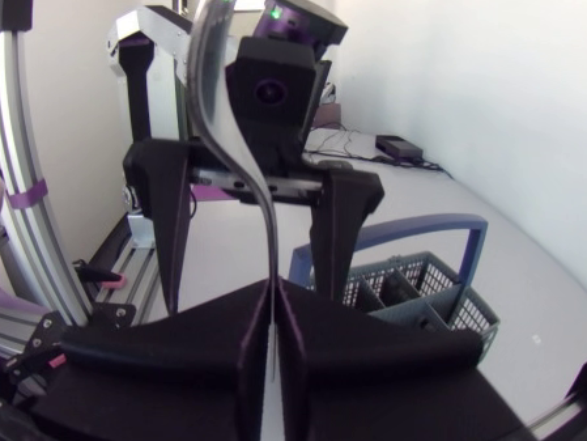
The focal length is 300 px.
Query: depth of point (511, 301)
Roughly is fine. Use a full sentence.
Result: The depth of point (511, 301) is 43 centimeters.
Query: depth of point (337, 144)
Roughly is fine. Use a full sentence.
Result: The depth of point (337, 144) is 134 centimeters.
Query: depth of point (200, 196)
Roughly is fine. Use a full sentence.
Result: The depth of point (200, 196) is 80 centimeters.
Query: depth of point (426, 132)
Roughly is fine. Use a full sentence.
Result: The depth of point (426, 132) is 112 centimeters.
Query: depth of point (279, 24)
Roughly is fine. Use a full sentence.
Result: The depth of point (279, 24) is 18 centimeters.
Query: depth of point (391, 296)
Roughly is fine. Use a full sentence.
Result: The depth of point (391, 296) is 35 centimeters.
